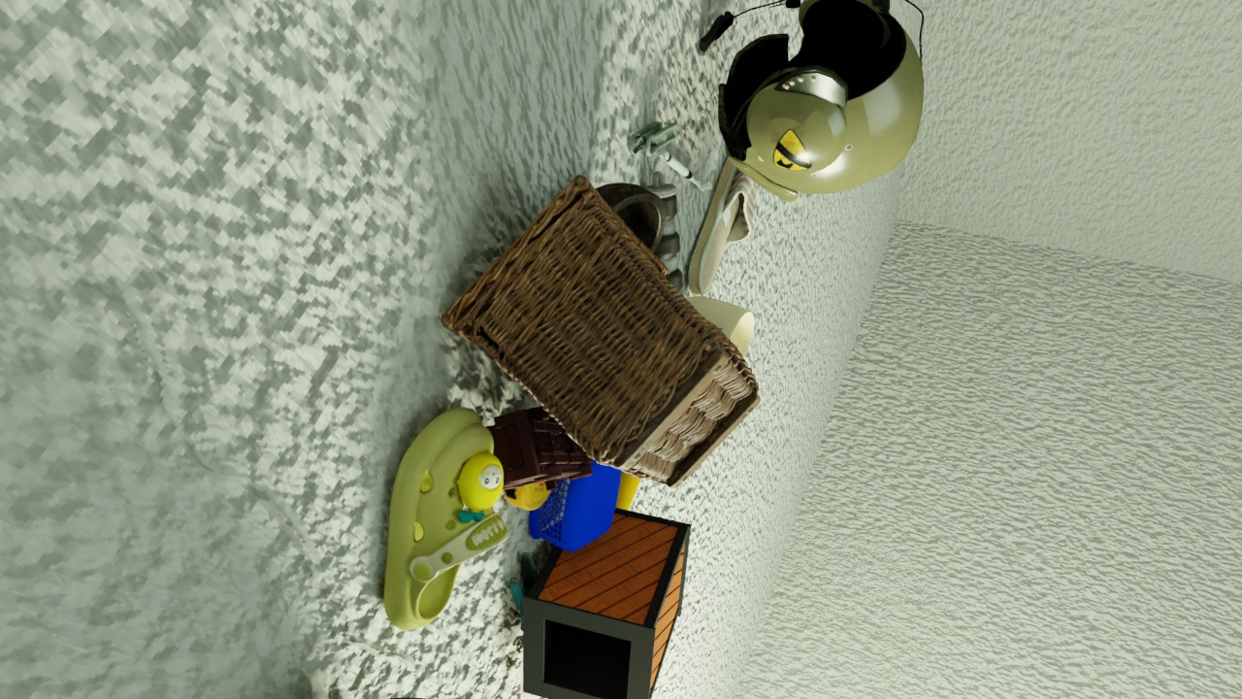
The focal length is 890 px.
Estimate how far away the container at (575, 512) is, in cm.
95.5
